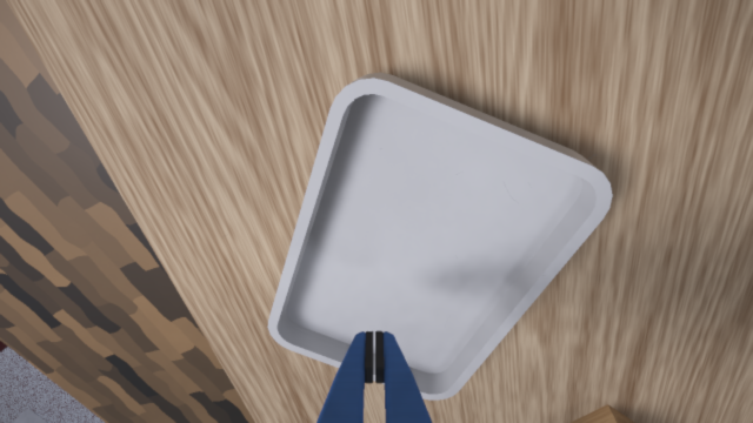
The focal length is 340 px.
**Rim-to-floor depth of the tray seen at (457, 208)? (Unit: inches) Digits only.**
0.4

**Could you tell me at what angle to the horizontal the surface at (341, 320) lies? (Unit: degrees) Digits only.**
0

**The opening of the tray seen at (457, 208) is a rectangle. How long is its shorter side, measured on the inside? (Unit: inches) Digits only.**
3.3

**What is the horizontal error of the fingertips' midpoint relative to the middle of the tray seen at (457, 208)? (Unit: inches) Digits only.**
0.5

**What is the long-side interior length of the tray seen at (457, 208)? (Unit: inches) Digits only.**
4.6

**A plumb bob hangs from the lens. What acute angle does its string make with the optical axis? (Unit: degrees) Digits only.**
29

